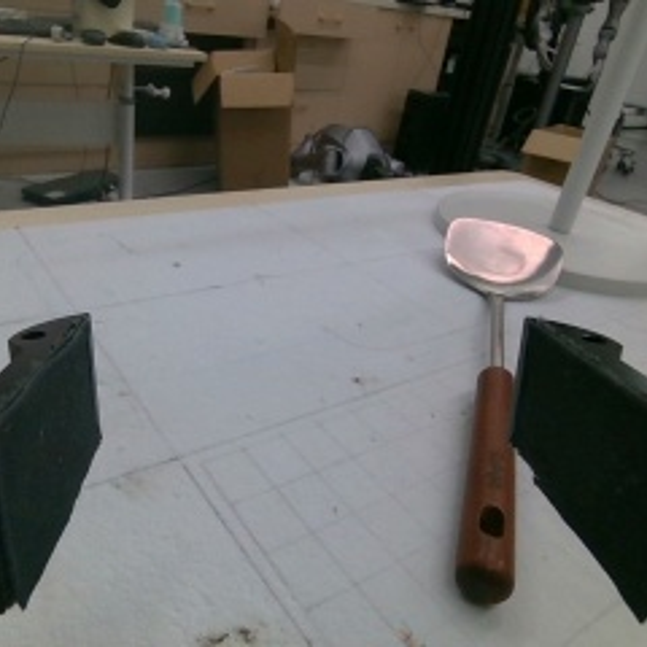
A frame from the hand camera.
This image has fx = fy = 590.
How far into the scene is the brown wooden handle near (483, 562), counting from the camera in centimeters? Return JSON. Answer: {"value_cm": 18.9}
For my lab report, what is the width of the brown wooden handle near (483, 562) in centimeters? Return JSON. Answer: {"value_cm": 1.7}
